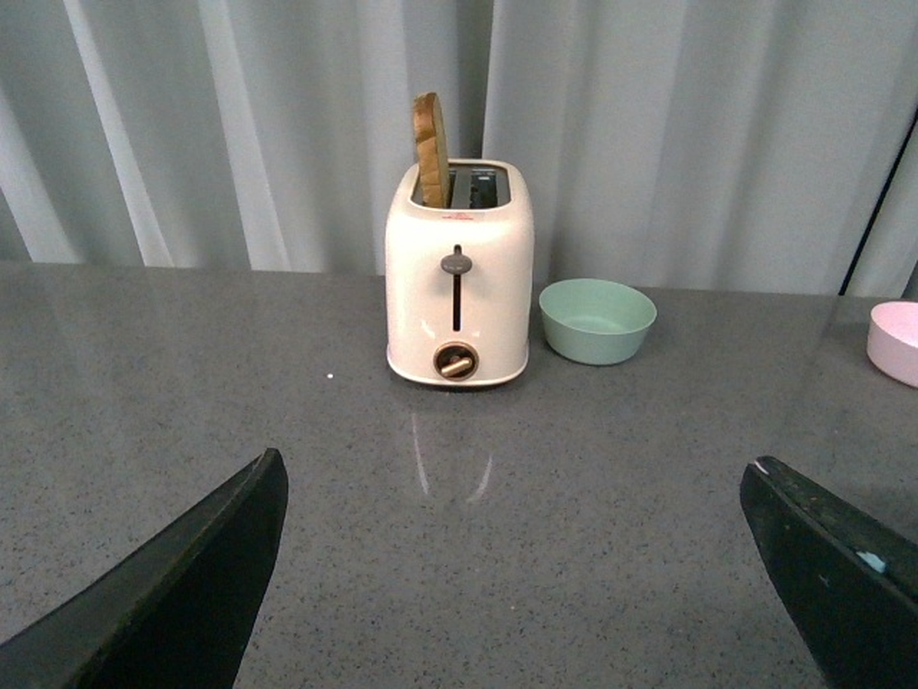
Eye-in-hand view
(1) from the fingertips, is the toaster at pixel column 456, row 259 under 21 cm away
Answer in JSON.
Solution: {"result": false}
